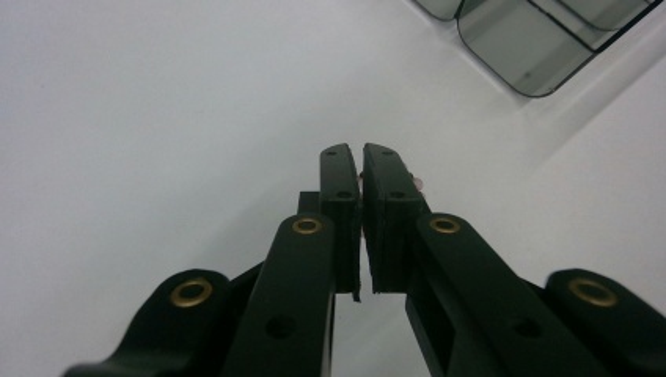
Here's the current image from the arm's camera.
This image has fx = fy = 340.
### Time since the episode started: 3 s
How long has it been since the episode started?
It has been 3 seconds since the episode started.

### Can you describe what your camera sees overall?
My black gripper, with brass-coloured rings at its joints, reaches in from the bottom of the view over a plain whitish surface. Part of a transparent, dark-edged object is visible in the top right corner. A small pinkish bit shows just beside the fingertips.

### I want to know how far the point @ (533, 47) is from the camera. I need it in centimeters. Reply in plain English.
The z-distance from the camera to the point @ (533, 47) is 15.0 cm.

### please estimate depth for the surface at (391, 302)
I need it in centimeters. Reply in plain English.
Seen from the camera, the surface at (391, 302) lies at a depth of 15.0 cm.

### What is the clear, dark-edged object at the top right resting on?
It is resting on a plain white surface.

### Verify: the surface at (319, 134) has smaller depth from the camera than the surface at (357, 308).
No

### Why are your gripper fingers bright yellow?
They aren't yellow; my gripper fingers are black.

